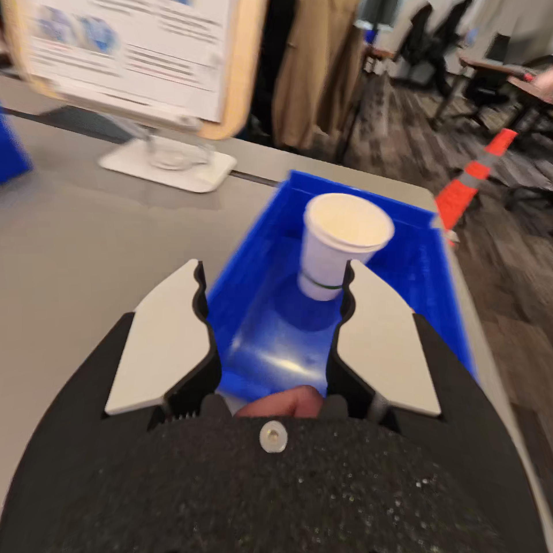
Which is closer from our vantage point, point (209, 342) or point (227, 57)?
point (209, 342)

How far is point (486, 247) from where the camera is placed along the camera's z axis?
1.721 meters

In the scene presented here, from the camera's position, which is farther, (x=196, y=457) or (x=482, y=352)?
(x=482, y=352)

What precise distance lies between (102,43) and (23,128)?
348mm

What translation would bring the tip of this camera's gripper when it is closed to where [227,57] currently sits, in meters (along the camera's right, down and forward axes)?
(-0.064, -0.281, 0.165)

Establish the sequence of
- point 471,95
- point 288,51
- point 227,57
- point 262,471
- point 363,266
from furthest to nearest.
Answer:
point 471,95 → point 288,51 → point 227,57 → point 363,266 → point 262,471

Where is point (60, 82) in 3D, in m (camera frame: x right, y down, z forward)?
(-0.303, -0.272, 0.325)

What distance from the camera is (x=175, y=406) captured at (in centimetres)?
6.3

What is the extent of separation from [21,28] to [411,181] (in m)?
2.580

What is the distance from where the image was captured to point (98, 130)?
53.1 cm

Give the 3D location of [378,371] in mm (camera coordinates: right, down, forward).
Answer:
(29, 27, 67)

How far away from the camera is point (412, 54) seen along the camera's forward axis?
433.0 cm

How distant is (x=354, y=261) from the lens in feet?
0.391

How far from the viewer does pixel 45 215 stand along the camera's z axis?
0.351 m

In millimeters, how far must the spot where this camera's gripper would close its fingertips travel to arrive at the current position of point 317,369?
174

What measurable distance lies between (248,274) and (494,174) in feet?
11.892

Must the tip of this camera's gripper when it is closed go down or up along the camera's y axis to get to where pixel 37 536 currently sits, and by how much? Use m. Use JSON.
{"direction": "down", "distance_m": 0.054}

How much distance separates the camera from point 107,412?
0.187 ft

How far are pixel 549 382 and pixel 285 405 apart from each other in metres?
1.683

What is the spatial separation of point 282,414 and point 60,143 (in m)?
0.667

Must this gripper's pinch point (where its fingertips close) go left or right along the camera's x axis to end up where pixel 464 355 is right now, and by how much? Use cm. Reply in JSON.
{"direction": "right", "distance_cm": 15.3}

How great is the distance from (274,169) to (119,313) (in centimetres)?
43.4

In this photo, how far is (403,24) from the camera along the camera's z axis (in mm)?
4271

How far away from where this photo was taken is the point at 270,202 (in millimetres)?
281

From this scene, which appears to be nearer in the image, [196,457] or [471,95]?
[196,457]

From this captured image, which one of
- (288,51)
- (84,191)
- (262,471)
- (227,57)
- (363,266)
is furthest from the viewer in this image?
(288,51)

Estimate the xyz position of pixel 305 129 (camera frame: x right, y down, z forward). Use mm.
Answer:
(185, -931, 1468)
